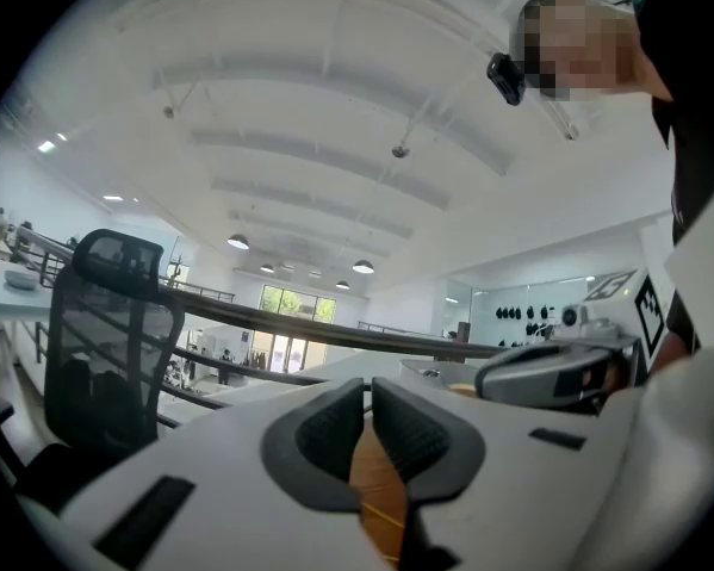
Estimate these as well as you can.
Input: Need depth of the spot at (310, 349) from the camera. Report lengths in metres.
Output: ~6.96 metres.
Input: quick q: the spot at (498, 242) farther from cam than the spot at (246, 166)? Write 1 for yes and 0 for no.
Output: 0
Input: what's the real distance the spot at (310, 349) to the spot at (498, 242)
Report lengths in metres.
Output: ~7.02 metres.
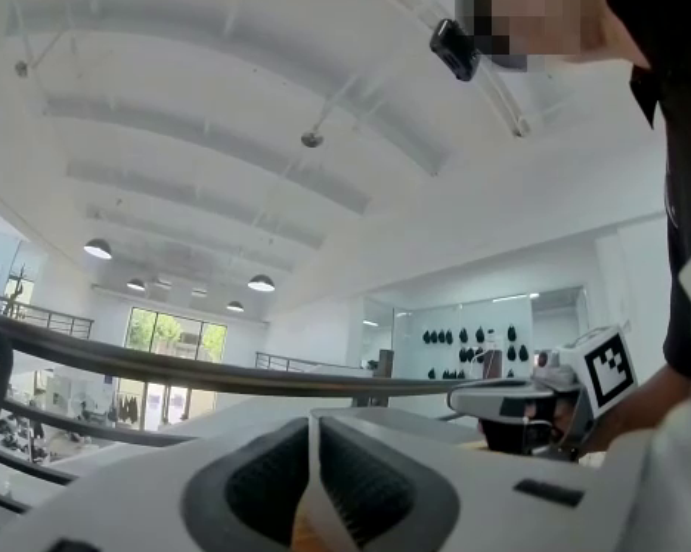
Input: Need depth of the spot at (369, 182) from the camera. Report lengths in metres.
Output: ~3.43 metres.
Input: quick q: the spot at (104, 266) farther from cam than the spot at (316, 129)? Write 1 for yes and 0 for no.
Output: 1
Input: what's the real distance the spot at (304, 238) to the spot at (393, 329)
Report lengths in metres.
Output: ~2.72 metres.
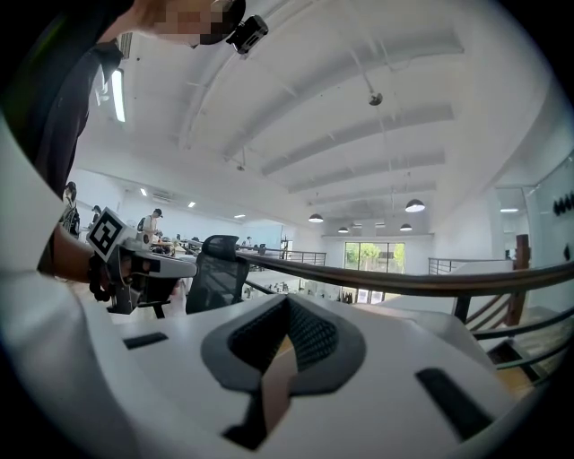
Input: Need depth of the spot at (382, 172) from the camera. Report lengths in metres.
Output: ~3.21 metres.
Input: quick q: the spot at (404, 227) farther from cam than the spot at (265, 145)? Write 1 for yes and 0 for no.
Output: 1
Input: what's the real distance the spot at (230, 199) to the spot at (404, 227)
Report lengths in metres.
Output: ~6.43 metres.
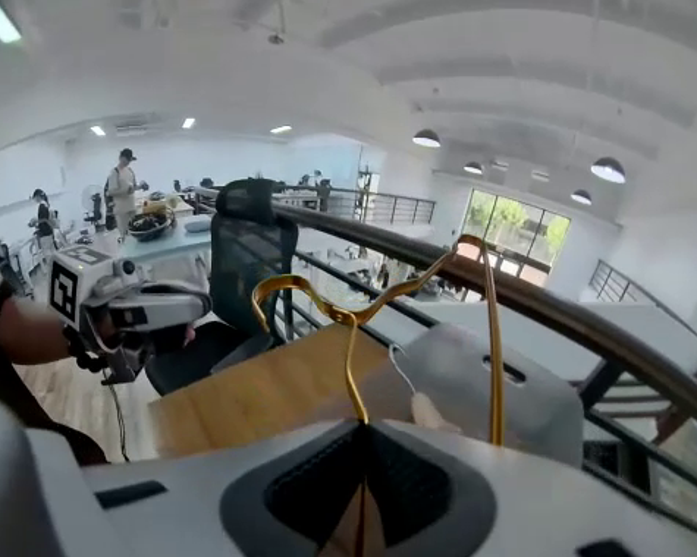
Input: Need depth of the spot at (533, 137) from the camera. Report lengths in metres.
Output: ~3.64 metres.
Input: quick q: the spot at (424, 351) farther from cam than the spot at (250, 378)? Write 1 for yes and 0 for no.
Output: 0
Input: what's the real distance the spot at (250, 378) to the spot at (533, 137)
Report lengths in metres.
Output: ~6.38 metres.
